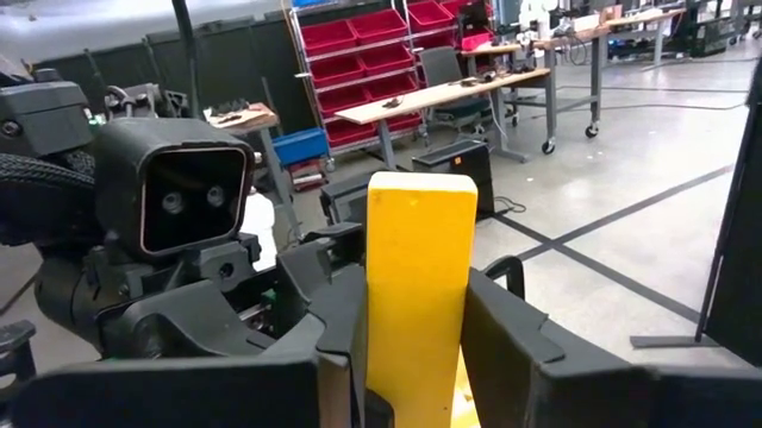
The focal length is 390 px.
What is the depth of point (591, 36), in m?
3.27
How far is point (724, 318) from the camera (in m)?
1.33
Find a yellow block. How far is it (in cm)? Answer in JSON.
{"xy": [422, 203], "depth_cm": 8.5}
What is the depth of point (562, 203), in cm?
264.3
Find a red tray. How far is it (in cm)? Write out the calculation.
Location: (376, 27)
Opposite edges: (355, 32), (404, 20)
Size in the image = sqrt((404 - 355)^2 + (32 - 20)^2) = 50 px
Real size: about 57.6 cm
Distance = focal length * real size / size in the image = 390 * 57.6 / 50 = 449.3 cm
